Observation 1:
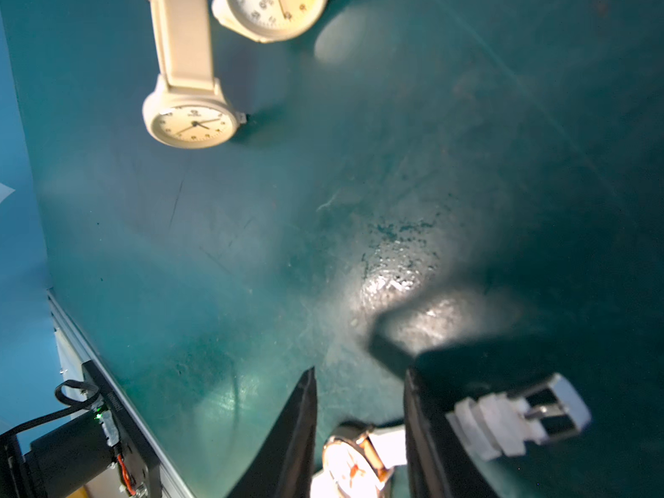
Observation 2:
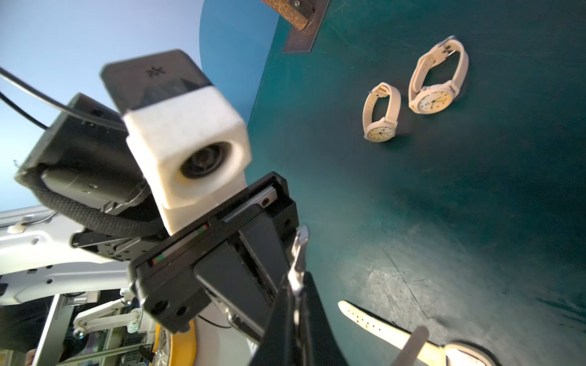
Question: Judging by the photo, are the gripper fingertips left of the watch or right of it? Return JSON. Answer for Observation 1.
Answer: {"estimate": "right"}

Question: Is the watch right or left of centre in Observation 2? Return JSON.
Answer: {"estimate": "right"}

